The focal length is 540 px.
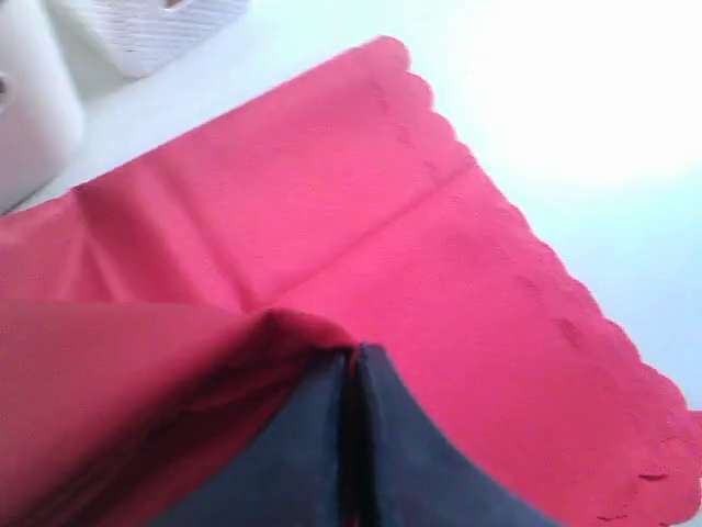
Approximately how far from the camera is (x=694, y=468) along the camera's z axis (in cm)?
34.8

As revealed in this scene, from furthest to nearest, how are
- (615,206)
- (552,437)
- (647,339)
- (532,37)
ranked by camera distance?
(532,37)
(615,206)
(647,339)
(552,437)

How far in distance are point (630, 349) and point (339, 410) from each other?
0.346 m

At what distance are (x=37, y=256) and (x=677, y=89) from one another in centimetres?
51.2

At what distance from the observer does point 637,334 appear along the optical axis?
0.379 metres

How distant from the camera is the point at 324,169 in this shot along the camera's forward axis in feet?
1.314

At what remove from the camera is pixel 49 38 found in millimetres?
333

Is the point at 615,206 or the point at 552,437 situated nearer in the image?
the point at 552,437

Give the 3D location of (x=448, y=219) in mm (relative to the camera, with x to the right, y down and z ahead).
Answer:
(73, -15, 396)

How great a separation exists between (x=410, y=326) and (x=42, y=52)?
0.917ft

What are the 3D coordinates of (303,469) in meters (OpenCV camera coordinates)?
(-0.006, 0.030, 0.070)

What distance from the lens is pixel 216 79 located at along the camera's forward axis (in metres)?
0.419

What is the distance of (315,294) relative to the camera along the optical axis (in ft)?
1.185

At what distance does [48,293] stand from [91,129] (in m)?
0.125

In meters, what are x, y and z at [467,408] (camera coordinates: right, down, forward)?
(0.076, 0.108, 0.346)

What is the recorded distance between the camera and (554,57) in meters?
0.463

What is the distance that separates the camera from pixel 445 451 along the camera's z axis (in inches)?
2.99

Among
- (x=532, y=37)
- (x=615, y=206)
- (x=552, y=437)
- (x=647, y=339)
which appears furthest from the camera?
(x=532, y=37)

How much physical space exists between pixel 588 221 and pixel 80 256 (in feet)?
1.181

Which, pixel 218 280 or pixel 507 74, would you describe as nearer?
pixel 218 280

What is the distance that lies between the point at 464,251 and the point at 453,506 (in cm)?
33.4

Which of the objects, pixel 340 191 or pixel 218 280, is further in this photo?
pixel 340 191

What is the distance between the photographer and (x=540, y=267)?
0.390 metres
